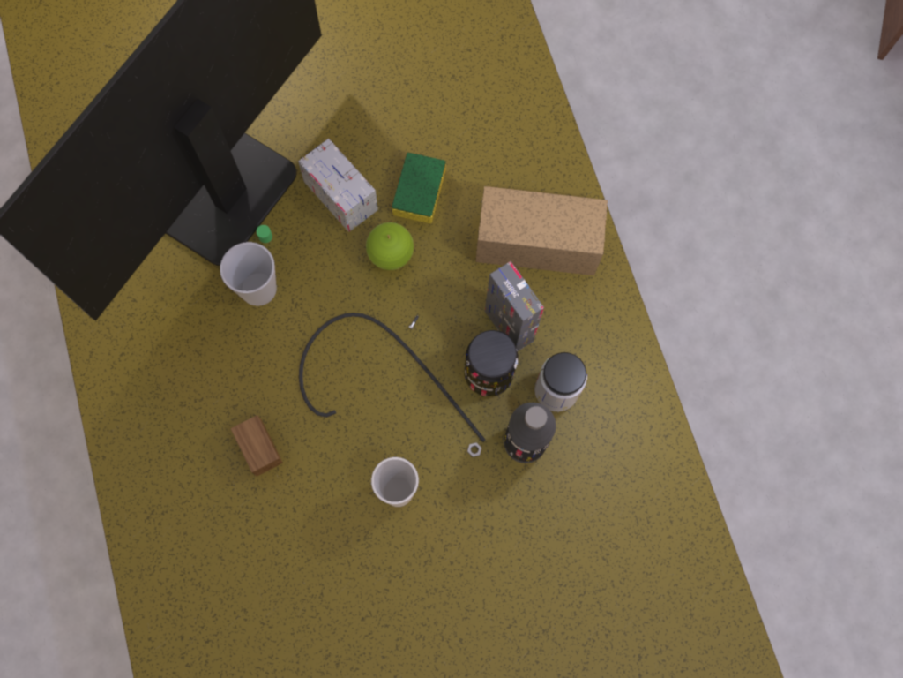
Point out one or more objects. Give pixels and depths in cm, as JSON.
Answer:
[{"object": "cup", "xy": [250, 273], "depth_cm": 163.5}]

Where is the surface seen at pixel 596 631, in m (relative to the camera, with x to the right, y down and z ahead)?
(0.216, 0.435, 1.493)

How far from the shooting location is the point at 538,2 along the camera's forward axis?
2561mm

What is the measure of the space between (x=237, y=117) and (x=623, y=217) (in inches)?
43.83

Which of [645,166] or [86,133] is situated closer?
[86,133]

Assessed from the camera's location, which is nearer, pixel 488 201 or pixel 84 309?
pixel 84 309

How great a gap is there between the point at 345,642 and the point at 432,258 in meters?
0.619

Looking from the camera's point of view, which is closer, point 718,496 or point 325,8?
point 325,8

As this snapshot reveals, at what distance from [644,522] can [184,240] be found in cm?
86.4

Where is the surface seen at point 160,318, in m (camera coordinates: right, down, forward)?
(-0.471, -0.034, 1.623)

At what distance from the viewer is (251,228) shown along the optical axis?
1.658 meters

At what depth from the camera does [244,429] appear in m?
1.530

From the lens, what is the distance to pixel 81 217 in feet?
4.369

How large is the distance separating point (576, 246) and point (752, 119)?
1.134 m

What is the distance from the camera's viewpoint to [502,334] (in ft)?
4.914

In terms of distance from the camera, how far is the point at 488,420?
1581 millimetres

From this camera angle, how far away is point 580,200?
1.584 meters

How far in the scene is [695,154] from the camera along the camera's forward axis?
244.4 centimetres
